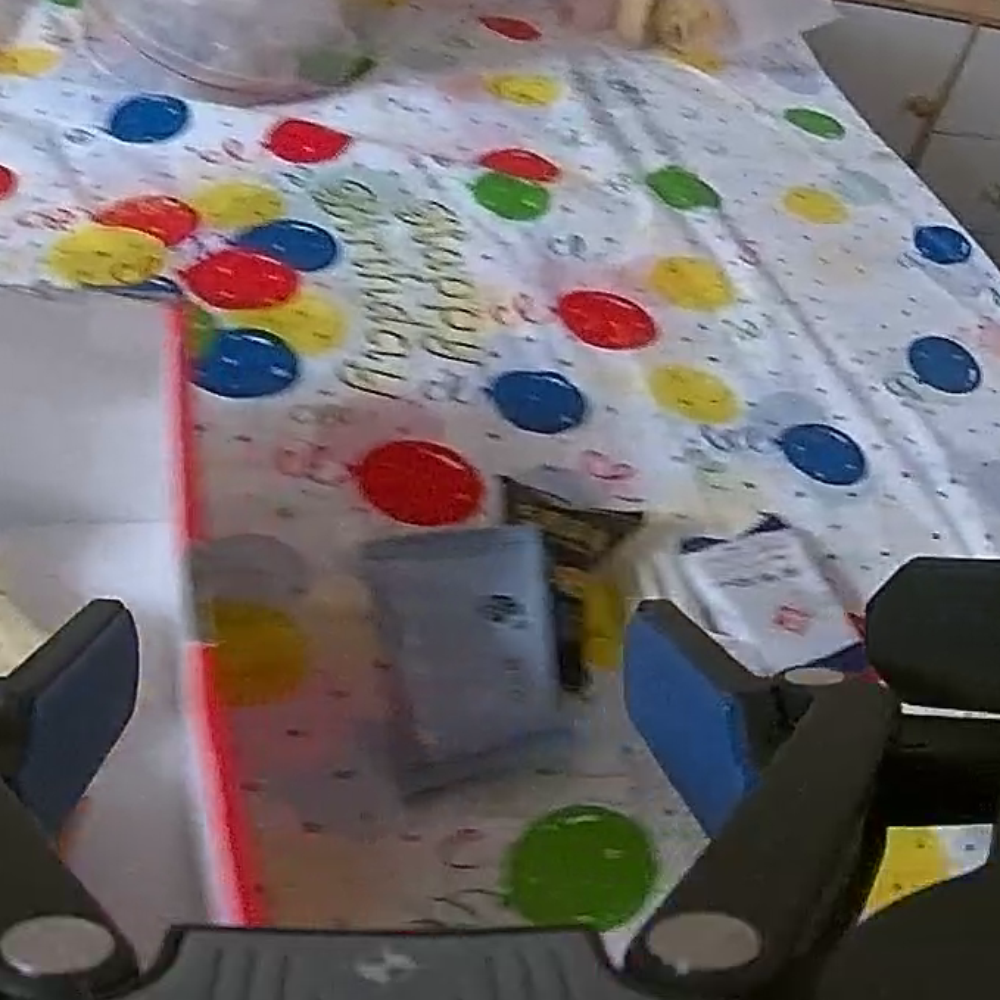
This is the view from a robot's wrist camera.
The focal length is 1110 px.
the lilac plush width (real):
not in this picture
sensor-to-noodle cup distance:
not in the image
